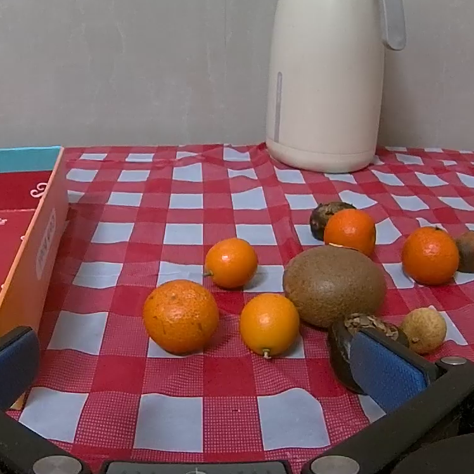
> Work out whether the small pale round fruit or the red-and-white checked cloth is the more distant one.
That's the red-and-white checked cloth.
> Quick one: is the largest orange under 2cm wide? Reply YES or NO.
NO
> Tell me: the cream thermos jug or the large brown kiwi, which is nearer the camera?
Pretty sure it's the large brown kiwi.
